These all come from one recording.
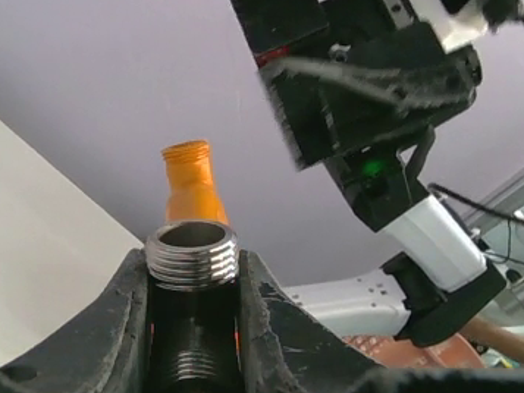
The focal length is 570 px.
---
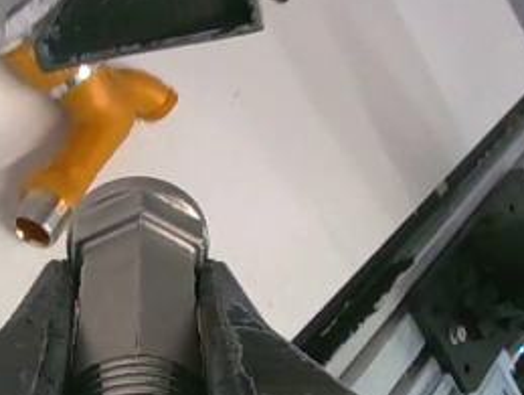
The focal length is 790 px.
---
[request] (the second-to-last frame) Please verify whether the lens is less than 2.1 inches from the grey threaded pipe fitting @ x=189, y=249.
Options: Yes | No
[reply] No
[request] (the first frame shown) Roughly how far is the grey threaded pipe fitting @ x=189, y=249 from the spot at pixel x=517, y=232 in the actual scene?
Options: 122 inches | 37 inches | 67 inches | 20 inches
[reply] 37 inches
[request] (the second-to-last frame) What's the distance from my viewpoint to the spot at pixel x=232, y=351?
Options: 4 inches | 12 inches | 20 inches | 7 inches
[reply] 4 inches
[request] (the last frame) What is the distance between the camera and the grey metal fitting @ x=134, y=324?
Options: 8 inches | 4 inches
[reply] 4 inches
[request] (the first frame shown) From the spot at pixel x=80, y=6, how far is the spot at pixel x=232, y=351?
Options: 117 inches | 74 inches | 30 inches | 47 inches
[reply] 30 inches
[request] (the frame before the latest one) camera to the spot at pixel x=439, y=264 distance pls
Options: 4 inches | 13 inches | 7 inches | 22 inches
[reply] 22 inches
